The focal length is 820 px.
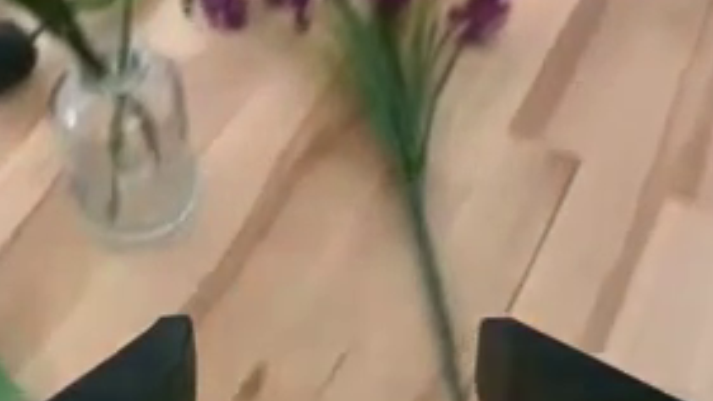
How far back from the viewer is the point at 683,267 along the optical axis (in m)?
0.414

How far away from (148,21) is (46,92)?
80 millimetres

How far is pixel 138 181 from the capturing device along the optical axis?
1.213 ft

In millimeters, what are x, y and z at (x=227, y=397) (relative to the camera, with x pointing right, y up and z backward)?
(-57, -85, -352)

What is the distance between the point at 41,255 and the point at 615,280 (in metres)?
0.277

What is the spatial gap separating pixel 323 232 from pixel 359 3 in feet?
0.496

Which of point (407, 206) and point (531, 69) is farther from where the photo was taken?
point (531, 69)

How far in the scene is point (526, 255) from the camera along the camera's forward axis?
41.2 cm

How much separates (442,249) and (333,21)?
15.0 cm

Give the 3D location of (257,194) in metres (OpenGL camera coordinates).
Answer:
(-0.052, 0.003, -0.420)

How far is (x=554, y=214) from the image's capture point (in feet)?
1.403

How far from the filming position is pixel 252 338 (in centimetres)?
37.0

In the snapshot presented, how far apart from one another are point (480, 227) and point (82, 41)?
0.212 m

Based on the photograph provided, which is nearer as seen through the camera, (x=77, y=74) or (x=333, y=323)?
(x=77, y=74)

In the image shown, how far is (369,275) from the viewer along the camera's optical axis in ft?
1.302

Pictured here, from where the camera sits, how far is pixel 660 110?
479 millimetres

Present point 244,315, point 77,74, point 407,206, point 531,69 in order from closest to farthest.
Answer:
point 77,74 < point 244,315 < point 407,206 < point 531,69

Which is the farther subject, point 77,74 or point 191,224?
point 191,224

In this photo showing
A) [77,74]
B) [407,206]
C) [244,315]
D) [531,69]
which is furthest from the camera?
[531,69]

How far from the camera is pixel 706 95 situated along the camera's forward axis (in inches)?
19.25

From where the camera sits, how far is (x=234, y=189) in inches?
16.60

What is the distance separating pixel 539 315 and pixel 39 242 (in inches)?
9.54

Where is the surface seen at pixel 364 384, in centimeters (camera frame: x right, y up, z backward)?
(0.2, -8.1, -36.2)
